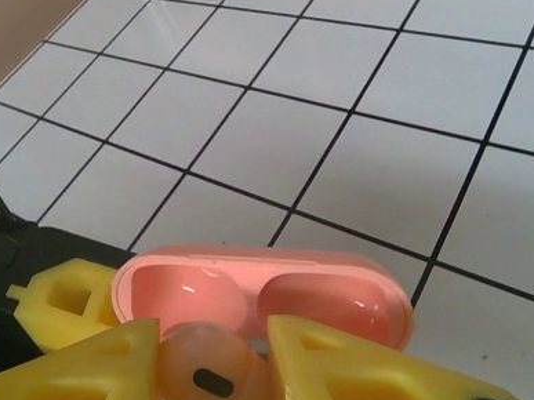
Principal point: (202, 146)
In cm, what are the coordinates of the earbud in a camera-aligned frame (x right, y up, z backward) whose origin is the gripper's fingertip point?
(0.0, -0.1, 1.0)
If the gripper had to move its fingertip point to the white tile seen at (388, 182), what x, y, z displacement in cm along the camera axes (x right, y up, z backward) would that be?
(12.8, 0.9, -28.9)
